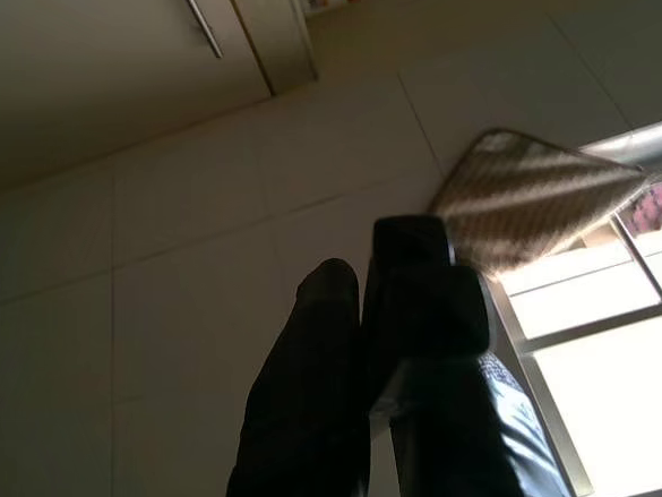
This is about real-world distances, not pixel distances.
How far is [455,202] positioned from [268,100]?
1.077 ft

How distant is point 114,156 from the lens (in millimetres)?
769

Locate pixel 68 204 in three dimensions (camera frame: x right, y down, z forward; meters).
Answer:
(-0.443, -0.075, 0.768)

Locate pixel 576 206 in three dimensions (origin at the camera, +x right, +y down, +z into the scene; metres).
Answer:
(0.314, -0.054, 0.591)

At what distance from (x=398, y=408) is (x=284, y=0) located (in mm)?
704

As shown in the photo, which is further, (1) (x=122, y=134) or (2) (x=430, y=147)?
(1) (x=122, y=134)

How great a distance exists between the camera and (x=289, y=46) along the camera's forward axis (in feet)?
2.30

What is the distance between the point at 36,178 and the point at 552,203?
2.721 ft

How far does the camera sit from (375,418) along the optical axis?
70 mm

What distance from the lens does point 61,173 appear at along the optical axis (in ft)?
2.60

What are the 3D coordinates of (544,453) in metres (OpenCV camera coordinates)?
(0.029, 0.028, 0.064)

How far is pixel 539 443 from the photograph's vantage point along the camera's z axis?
64mm

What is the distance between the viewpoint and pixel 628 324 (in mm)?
593

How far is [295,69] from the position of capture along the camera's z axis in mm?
716

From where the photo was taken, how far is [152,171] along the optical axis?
0.74 metres

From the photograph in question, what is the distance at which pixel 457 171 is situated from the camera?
0.58 m

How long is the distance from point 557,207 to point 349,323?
595mm

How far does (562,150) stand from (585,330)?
9.23 inches

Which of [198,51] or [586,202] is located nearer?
[586,202]

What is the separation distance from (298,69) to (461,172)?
320 mm
